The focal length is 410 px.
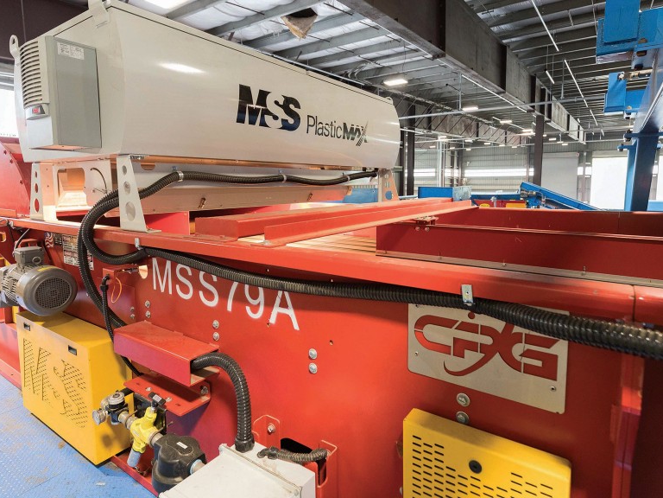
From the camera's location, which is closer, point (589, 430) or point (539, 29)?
point (589, 430)

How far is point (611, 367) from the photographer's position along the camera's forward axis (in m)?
0.98

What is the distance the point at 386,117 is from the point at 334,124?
79 cm

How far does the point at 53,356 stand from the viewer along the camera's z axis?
7.65ft

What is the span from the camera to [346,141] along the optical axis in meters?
3.06

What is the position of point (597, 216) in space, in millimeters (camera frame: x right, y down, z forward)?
(1415, -173, 2216)

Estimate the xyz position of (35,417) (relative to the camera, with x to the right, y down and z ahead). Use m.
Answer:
(-2.03, 1.15, 2.74)

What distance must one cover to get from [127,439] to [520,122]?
1997 centimetres

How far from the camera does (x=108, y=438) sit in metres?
2.27

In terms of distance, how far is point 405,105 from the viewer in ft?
40.6

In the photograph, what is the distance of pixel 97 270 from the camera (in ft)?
7.86

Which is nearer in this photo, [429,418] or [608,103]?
[429,418]

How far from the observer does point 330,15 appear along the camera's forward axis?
6439 millimetres

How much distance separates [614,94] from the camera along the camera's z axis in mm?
4246

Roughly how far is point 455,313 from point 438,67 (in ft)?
32.1

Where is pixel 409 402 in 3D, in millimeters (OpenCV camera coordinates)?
(243, 481, 1287)

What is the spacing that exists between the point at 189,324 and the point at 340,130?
1758 millimetres

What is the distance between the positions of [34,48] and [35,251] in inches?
51.9

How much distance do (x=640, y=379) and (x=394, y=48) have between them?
27.6ft

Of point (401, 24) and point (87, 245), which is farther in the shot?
point (401, 24)

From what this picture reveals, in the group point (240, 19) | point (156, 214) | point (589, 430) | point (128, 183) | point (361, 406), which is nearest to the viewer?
point (589, 430)

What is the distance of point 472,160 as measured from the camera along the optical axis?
2755 cm

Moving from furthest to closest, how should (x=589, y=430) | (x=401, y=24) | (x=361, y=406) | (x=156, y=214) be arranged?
(x=401, y=24)
(x=156, y=214)
(x=361, y=406)
(x=589, y=430)
